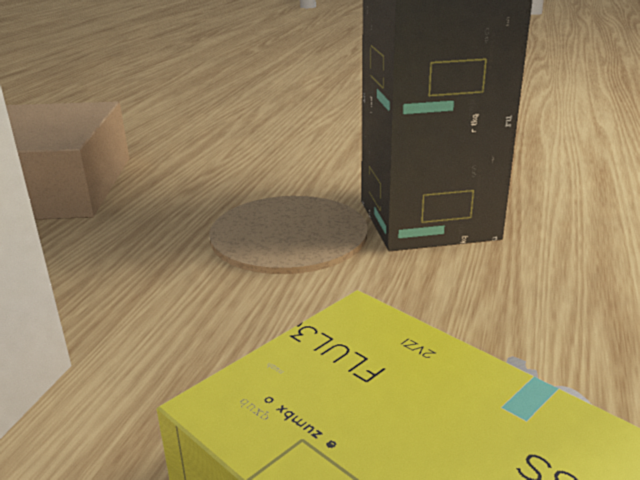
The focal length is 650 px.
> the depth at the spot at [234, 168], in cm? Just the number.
48
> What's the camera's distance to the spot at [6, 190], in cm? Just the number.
23
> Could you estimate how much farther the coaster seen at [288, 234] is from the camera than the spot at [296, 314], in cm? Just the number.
6
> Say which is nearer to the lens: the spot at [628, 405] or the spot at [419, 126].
spot at [628, 405]
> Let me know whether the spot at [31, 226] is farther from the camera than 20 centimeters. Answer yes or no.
yes
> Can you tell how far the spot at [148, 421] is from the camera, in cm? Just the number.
25
